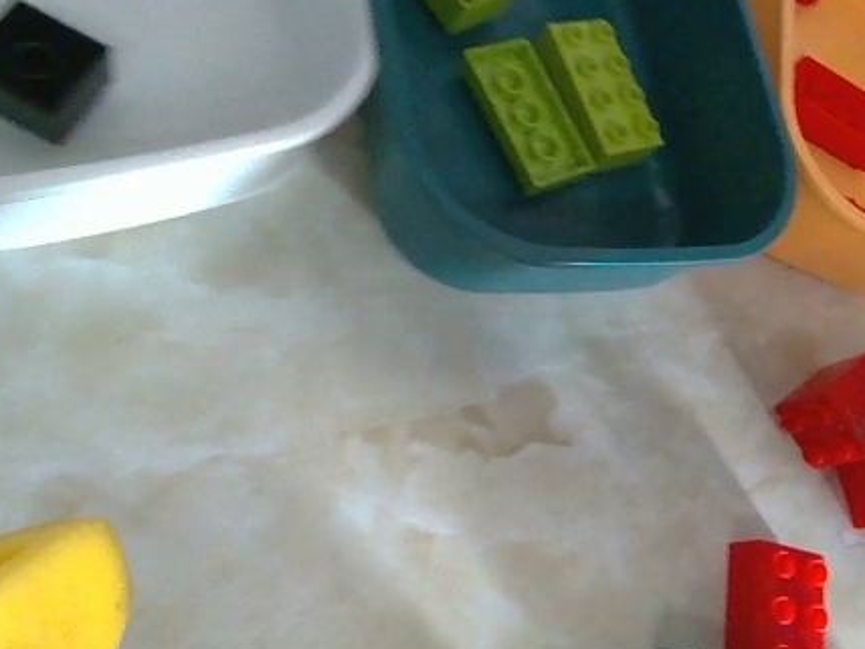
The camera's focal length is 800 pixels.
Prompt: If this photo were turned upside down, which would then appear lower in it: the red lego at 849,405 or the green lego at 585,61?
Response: The green lego

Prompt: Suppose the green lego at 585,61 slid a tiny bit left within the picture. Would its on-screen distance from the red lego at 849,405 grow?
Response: Yes

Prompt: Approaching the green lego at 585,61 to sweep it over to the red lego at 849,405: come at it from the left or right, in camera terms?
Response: Left

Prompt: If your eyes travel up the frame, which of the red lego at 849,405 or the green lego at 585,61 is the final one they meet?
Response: The green lego

